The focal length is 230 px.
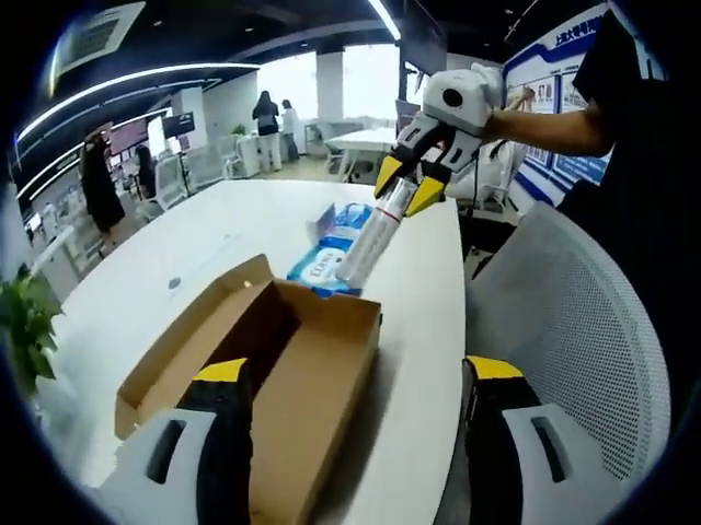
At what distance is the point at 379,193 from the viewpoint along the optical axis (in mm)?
232

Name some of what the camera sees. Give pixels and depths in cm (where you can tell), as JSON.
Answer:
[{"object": "clear plastic spray bottle", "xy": [371, 235]}, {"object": "blue wipes packet", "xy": [324, 265], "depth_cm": 41.7}]

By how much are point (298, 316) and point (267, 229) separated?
1.166 feet

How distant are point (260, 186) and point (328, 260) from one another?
701 millimetres

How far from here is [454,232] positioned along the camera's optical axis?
1.925 ft

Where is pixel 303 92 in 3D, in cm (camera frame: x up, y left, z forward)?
(386.9, 127.9, 419.7)

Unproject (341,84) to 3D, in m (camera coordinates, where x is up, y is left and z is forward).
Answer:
(3.864, 0.403, 4.013)

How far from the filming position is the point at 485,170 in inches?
65.12

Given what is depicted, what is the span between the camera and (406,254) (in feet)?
1.65

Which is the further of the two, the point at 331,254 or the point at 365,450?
the point at 331,254

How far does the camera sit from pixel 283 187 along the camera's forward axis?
88.1cm

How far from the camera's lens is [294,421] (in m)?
0.22

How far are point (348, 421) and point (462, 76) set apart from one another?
1.222 feet

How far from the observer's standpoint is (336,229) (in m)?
0.50

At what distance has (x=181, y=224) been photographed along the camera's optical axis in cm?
65.4

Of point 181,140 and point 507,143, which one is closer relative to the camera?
point 507,143

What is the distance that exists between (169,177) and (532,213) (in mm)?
2978

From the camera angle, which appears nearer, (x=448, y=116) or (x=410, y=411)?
(x=448, y=116)
